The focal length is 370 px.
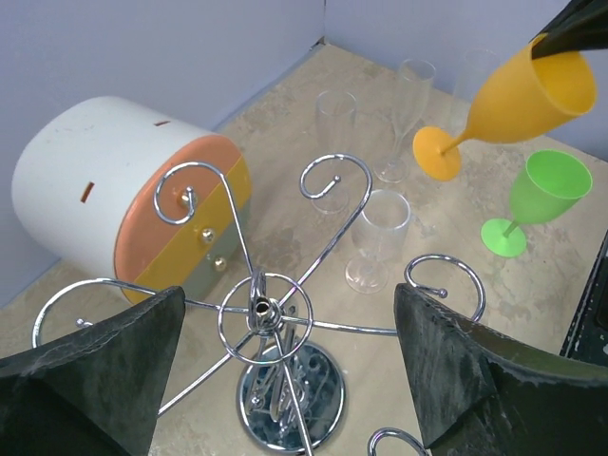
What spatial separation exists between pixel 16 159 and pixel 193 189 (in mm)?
275

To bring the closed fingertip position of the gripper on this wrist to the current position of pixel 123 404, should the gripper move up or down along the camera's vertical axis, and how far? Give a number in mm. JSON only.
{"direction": "down", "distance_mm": 21}

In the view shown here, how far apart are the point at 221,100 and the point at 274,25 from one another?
0.199 metres

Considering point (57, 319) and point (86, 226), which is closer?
point (86, 226)

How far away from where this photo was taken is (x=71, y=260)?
1.365ft

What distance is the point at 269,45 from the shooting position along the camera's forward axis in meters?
0.800

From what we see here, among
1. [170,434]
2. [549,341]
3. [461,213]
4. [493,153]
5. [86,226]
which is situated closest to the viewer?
[86,226]

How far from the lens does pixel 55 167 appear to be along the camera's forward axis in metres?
0.389

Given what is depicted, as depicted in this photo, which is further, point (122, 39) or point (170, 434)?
point (122, 39)

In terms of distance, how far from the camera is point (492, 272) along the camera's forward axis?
1.929 feet

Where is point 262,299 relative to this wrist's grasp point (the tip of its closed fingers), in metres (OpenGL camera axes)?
(-0.018, -0.013, -0.058)

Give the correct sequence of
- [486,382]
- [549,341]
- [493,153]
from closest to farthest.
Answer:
[486,382], [549,341], [493,153]

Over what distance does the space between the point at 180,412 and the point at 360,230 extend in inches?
13.26

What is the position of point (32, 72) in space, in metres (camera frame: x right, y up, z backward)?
(-0.346, 0.199, -0.458)

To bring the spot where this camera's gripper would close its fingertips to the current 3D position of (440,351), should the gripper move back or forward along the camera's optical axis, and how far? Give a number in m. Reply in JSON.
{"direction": "back", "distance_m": 0.049}

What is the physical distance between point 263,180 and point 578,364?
644 millimetres

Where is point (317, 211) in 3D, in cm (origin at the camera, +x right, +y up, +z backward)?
(1.6, 3.5, -65.1)

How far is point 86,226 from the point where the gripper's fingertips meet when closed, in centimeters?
31.3

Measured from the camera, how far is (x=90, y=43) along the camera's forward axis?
0.497 meters

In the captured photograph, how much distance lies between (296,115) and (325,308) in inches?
16.81

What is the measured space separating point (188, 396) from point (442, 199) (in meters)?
0.518

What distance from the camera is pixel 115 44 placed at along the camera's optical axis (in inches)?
20.70

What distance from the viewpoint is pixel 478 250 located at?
0.608 metres

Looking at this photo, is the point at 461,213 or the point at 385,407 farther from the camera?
the point at 461,213

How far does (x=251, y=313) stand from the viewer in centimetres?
20.3

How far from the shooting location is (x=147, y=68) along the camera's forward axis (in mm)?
588

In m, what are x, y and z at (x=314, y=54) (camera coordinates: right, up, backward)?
(0.015, 0.430, -0.897)
